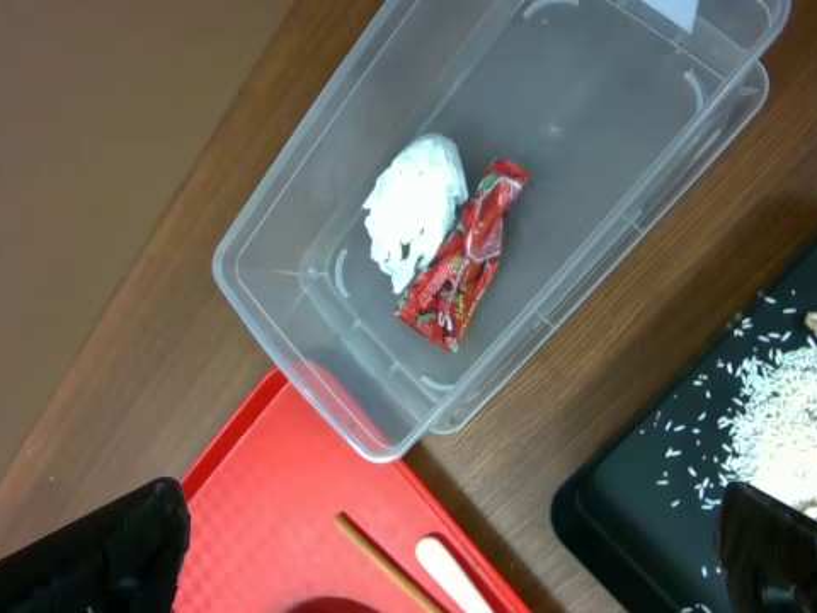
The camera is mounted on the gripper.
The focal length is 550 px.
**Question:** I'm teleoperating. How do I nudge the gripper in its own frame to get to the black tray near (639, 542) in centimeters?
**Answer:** Right 12.0 centimeters; down 21.5 centimeters; forward 18.8 centimeters

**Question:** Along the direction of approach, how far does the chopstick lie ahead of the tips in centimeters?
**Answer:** 21.7 centimeters

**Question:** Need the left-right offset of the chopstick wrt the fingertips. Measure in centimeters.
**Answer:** Left 3.9 centimeters

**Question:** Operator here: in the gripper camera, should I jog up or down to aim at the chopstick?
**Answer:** Down

